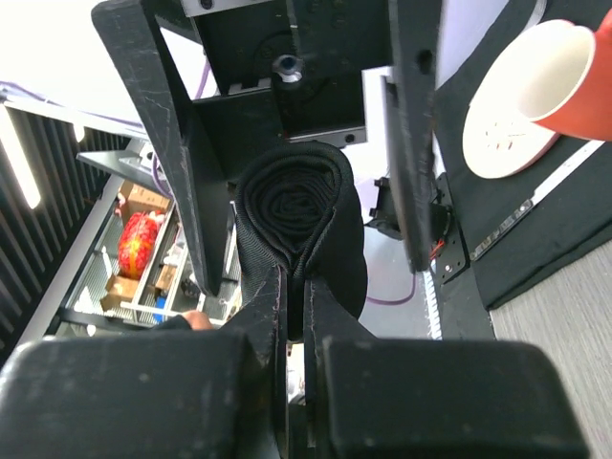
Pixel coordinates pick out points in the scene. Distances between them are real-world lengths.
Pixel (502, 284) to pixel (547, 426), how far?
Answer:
About 0.483 m.
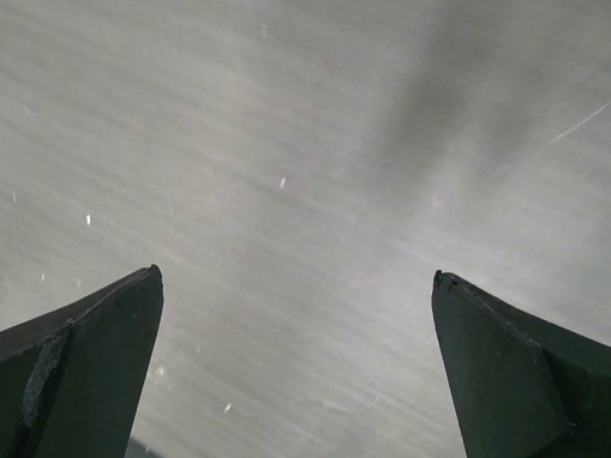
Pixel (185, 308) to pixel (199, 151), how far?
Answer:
About 0.123 m.
